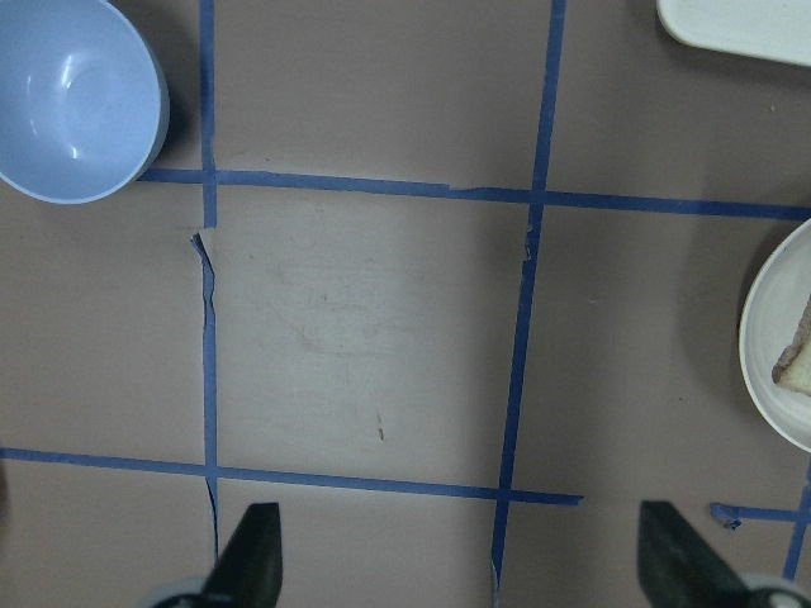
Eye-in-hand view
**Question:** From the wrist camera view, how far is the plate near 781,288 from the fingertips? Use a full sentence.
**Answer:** The distance from the fingertips to the plate near 781,288 is 0.376m.

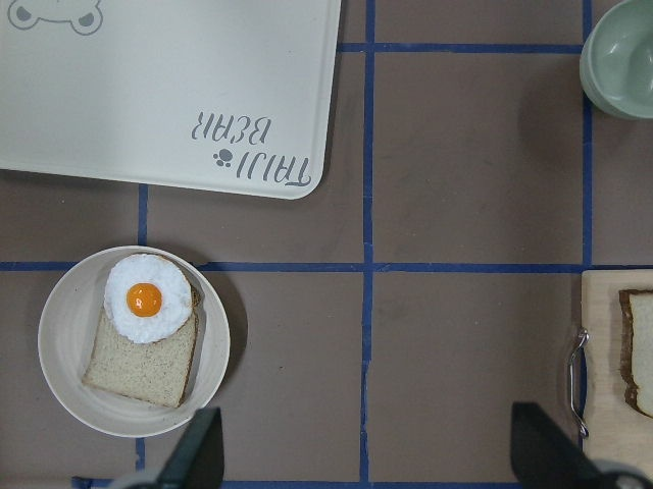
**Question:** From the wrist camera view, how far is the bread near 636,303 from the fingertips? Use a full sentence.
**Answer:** The distance from the fingertips to the bread near 636,303 is 0.446m.

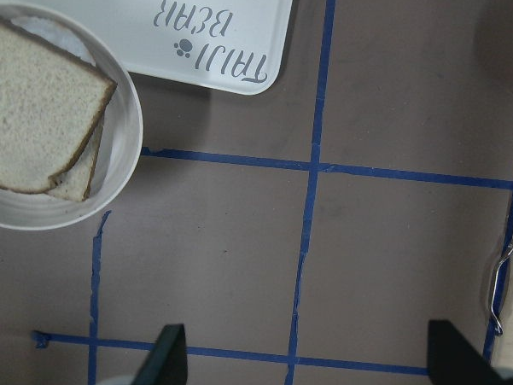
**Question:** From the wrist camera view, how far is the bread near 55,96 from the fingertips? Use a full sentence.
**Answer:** The distance from the fingertips to the bread near 55,96 is 0.272m.

